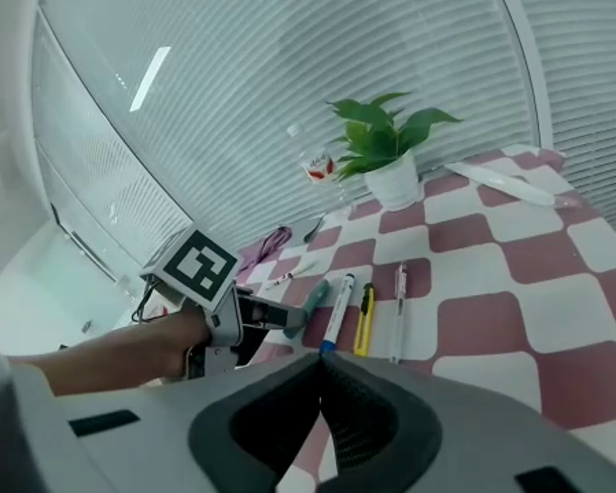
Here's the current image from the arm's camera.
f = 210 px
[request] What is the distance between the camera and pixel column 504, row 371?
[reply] about 11.2 centimeters
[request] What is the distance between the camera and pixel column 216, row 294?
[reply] about 18.1 centimeters
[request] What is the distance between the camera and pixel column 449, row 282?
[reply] about 20.6 centimeters
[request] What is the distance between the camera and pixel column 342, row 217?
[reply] about 48.4 centimeters
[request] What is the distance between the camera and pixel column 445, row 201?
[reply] about 30.7 centimeters
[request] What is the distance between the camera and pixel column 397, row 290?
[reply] about 24.1 centimeters
